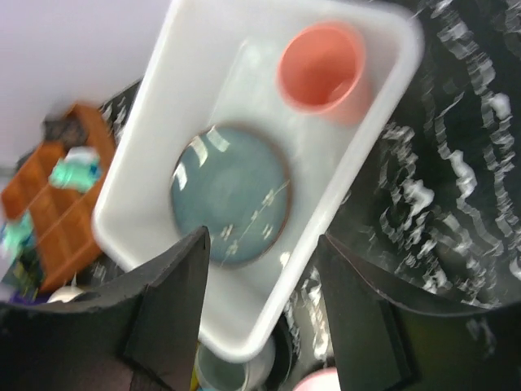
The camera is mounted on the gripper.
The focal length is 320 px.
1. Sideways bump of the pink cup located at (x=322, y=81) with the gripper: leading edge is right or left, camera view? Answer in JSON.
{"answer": "right"}
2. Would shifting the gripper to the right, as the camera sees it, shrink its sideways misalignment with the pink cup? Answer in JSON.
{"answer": "yes"}
